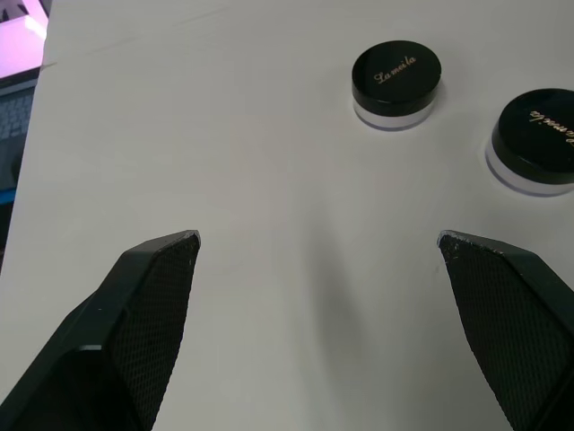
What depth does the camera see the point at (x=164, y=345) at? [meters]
0.073 meters.
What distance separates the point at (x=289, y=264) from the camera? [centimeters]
18.9 centimeters.
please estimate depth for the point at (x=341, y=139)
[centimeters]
21.8 centimeters.
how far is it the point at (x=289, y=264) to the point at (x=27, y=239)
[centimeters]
19.7 centimeters.
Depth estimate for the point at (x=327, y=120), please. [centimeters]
22.8 centimeters.
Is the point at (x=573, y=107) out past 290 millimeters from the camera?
No.
